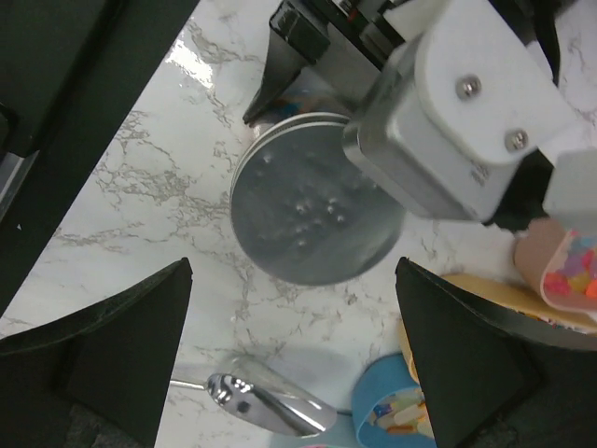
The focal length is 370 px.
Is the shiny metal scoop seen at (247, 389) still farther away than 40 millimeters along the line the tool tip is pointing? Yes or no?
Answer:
no
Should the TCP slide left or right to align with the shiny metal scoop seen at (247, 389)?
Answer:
left
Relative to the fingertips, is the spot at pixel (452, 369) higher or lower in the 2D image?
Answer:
lower
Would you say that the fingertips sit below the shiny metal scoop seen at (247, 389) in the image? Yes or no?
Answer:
no
